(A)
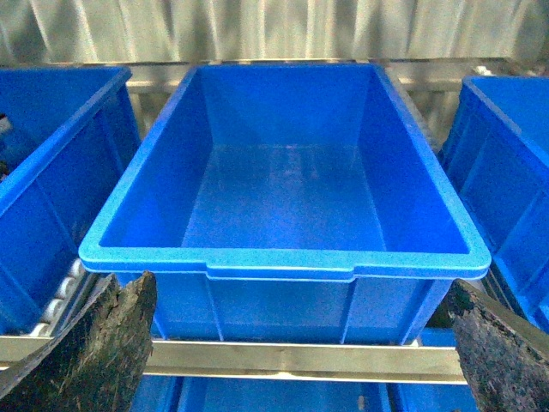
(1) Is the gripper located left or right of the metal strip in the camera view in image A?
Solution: left
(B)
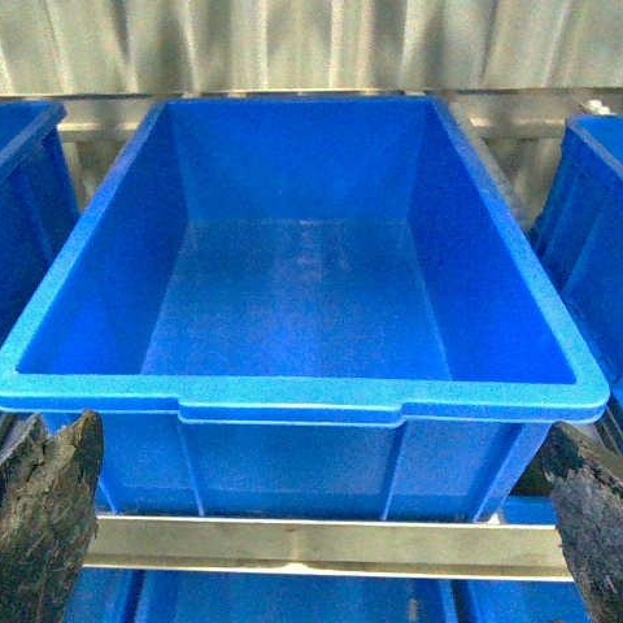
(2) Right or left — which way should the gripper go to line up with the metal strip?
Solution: left
